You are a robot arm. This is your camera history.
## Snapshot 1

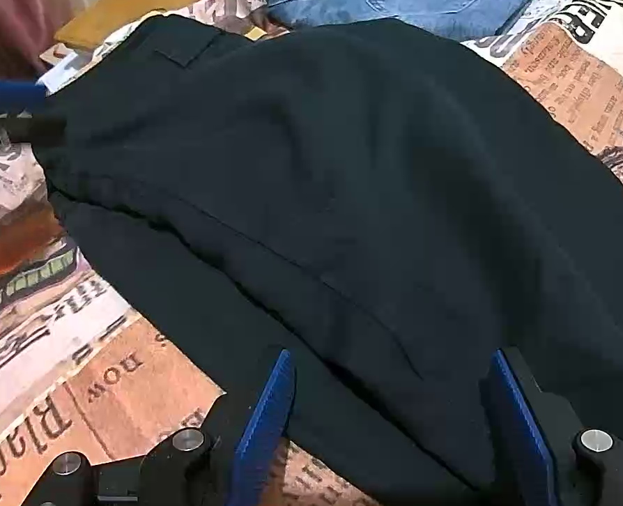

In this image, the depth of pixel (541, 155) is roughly 18.4 cm.
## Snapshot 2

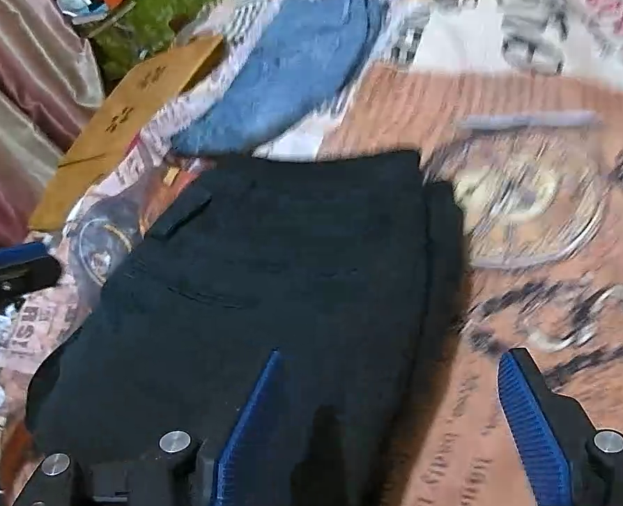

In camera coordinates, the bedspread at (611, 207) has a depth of 21.0 cm.
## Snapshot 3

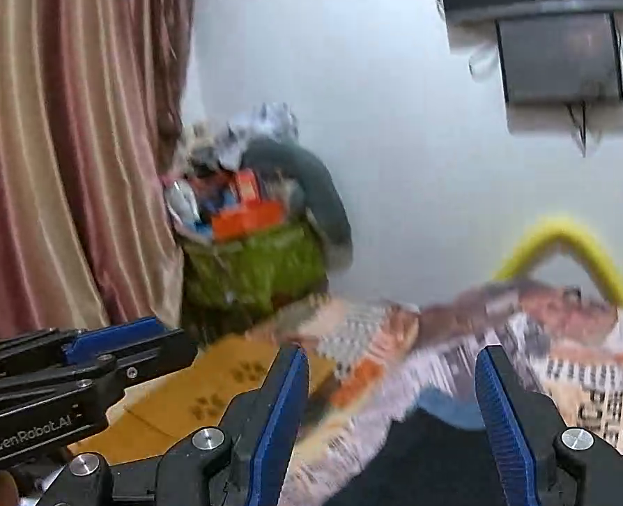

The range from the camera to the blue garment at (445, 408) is 59.7 cm.
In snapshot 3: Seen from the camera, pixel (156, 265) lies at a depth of 175.8 cm.
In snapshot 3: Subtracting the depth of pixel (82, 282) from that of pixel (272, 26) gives 27.2 cm.
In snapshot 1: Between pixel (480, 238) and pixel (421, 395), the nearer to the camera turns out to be pixel (421, 395).
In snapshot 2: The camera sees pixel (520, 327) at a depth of 18.7 cm.
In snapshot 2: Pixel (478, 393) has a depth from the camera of 17.4 cm.
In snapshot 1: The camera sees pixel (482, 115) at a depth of 19.8 cm.
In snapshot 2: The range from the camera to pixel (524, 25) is 33.5 cm.
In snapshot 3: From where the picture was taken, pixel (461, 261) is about 161.9 cm away.
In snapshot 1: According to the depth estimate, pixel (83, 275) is 17.8 cm from the camera.
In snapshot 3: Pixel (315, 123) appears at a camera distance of 181.3 cm.
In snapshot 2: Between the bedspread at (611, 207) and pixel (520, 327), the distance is 10.4 cm.
